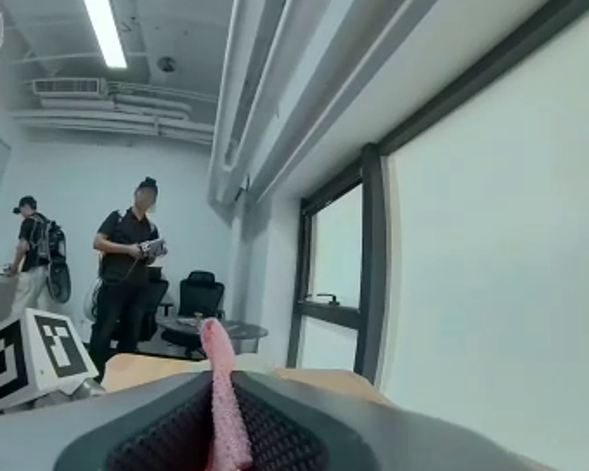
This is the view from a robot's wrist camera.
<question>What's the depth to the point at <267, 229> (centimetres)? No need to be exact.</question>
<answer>It's about 211 cm away.</answer>
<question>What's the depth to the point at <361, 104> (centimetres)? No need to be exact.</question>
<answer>It's about 110 cm away.</answer>
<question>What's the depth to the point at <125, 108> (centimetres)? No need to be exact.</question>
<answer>It's about 233 cm away.</answer>
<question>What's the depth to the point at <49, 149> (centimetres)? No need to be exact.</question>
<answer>It's about 216 cm away.</answer>
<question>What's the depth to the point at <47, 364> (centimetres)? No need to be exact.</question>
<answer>It's about 11 cm away.</answer>
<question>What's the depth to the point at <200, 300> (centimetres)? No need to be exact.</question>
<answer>It's about 247 cm away.</answer>
